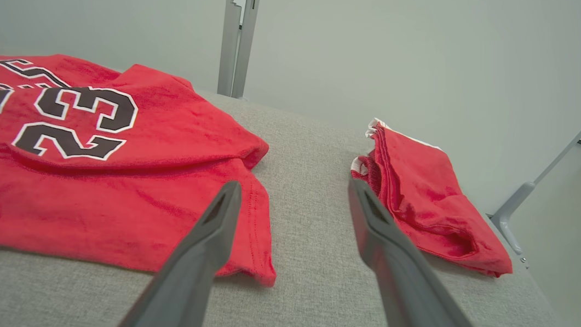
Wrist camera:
Between pixel (544, 50) and pixel (80, 308), the greater distance from the camera belongs to pixel (544, 50).
When pixel (248, 106) and pixel (122, 134) are compared by camera distance, the farther is pixel (248, 106).
In this photo, of pixel (304, 135) and pixel (415, 17), the more distant one is pixel (415, 17).
Seen from the camera, pixel (36, 17) lies at a depth of 60 centimeters.
